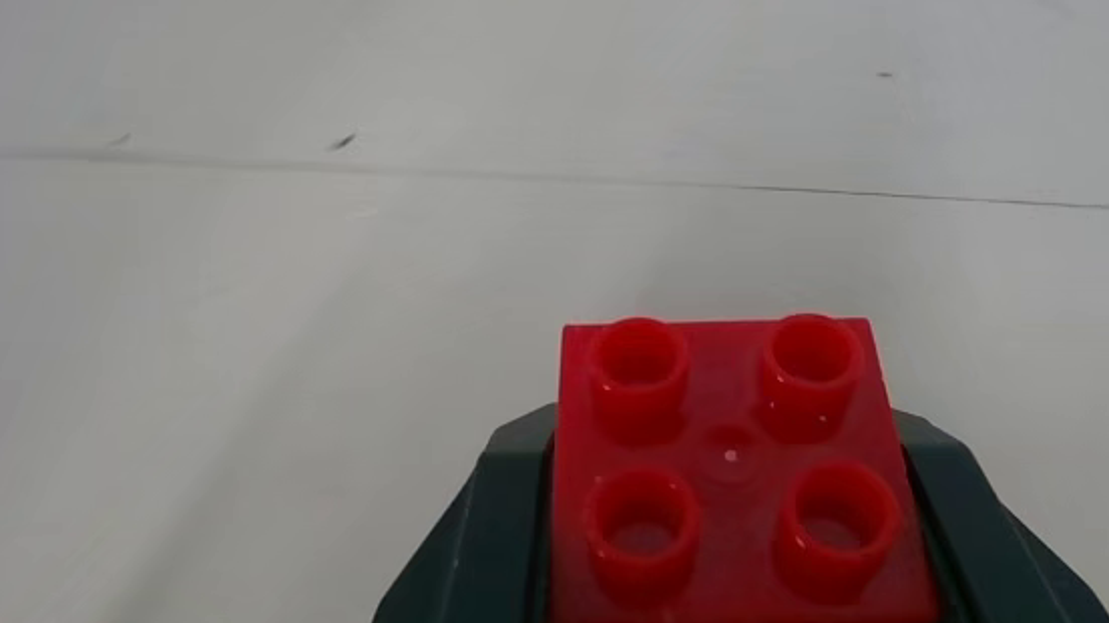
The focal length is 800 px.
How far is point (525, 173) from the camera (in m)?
0.17
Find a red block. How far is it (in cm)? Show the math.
Location: (744, 587)
Edge pixels: (554, 528), (917, 523)
Size in the image = √((917 − 554)² + (528 − 523)²) = 363 px
True size ≈ 3.1 cm
Depth = focal length × true size / size in the image = 800 × 3.1 / 363 = 6.8 cm
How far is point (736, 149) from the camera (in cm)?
17.4
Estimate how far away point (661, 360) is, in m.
0.07
